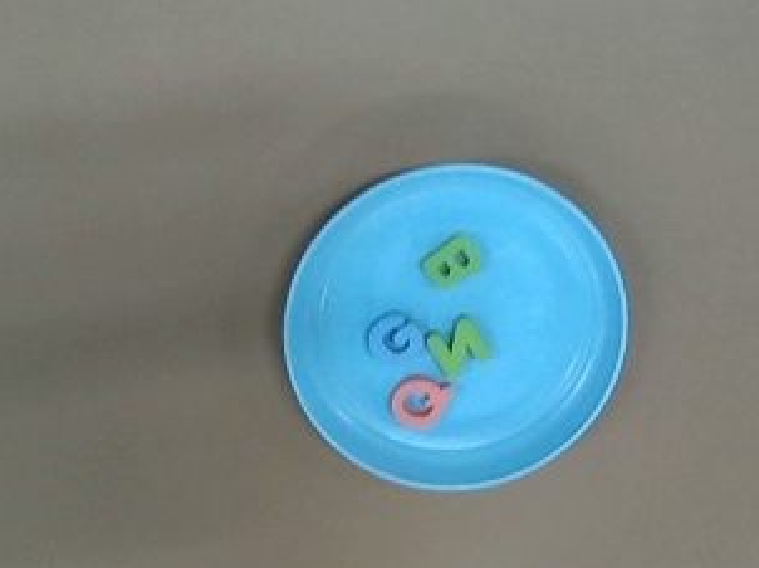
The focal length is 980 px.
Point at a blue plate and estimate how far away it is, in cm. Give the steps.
Position in the image: (453, 310)
Endpoints: (285, 326), (627, 326)
Size in the image = 627 − 285 = 342 px
True size ≈ 19.5 cm
Distance from the camera = focal length × true size ÷ size in the image = 980 × 19.5 ÷ 342 = 55.9 cm
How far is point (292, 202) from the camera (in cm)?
54.8
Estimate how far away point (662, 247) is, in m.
0.573
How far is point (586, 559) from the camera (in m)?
0.631
